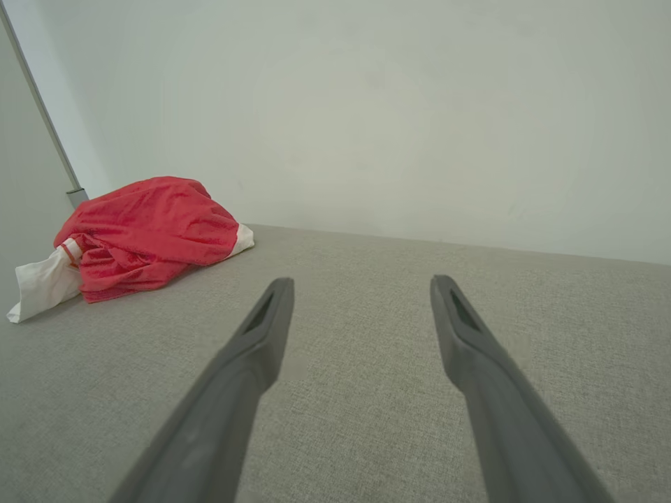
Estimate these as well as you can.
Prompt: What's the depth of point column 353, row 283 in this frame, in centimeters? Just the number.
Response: 35.7

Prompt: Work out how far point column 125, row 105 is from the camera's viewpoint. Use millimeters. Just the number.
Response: 936

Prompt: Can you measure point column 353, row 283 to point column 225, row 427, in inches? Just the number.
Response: 11.6

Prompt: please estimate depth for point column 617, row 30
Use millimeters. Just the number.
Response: 404

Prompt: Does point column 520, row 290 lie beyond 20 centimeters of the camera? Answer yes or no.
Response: Yes.

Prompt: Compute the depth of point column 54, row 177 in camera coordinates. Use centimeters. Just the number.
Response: 107.4

